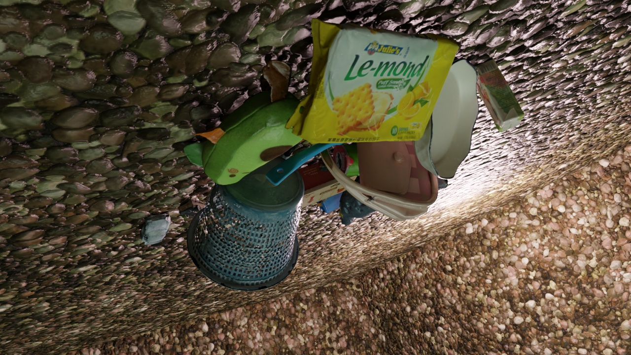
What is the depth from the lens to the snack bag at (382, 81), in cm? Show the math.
Edges: (285, 127), (458, 46)
True span across the line of sight ≈ 26.4 cm
Apparent span = √((458 - 285)² + (127 - 46)²) = 191 px
Focal length ≈ 450 px
Distance = focal length · true span / apparent span = 450 · 26.4 / 191 = 62.2 cm
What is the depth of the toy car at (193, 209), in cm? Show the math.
Edges: (185, 219), (204, 202)
True span across the line of sight ≈ 5.6 cm
Apparent span = √((204 - 185)² + (219 - 202)²) = 25 px
Distance = focal length · true span / apparent span = 450 · 5.6 / 25 = 100.8 cm
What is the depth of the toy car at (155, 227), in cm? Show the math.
Edges: (155, 215), (155, 244)
True span across the line of sight ≈ 6.3 cm
Apparent span = 244 - 215 = 29 px
Distance = focal length · true span / apparent span = 450 · 6.3 / 29 = 97.8 cm
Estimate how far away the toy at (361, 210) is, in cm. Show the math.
Edges: (341, 221), (447, 180)
True span across the line of sight ≈ 27.0 cm
Apparent span = √((447 - 341)² + (221 - 180)²) = 114 px
Distance = focal length · true span / apparent span = 450 · 27.0 / 114 = 106.6 cm
